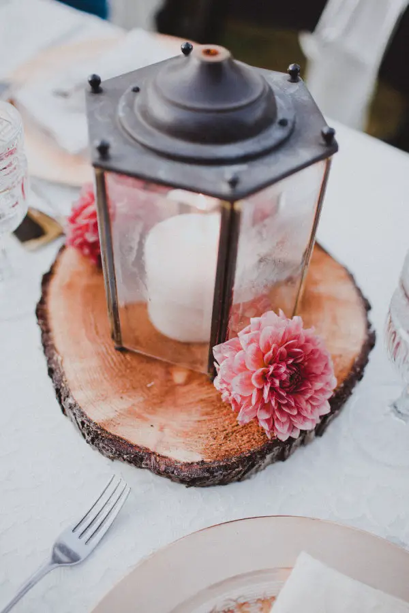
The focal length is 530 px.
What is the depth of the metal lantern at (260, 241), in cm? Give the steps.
Endpoints: (210, 44), (210, 376)
True size ≈ 28.7 cm
Size in the image = 376 - 44 = 332 px
Depth = focal length × true size / size in the image = 530 × 28.7 / 332 = 45.8 cm
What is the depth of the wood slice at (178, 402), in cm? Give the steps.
Endpoints: (42, 343), (375, 343)
True size ≈ 36.4 cm
Size in the image = 375 - 42 = 333 px
Depth = focal length × true size / size in the image = 530 × 36.4 / 333 = 57.9 cm
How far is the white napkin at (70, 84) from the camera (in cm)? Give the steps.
Endpoints: (153, 34), (53, 137)
True size ≈ 23.3 cm
Size in the image = √((153 - 53)² + (137 - 34)²) = 144 px
Depth = focal length × true size / size in the image = 530 × 23.3 / 144 = 85.8 cm
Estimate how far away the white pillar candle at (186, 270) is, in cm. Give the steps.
Endpoints: (184, 213), (173, 340)
True size ≈ 12.1 cm
Size in the image = √((184 - 173)² + (340 - 213)²) = 127 px
Depth = focal length × true size / size in the image = 530 × 12.1 / 127 = 50.5 cm
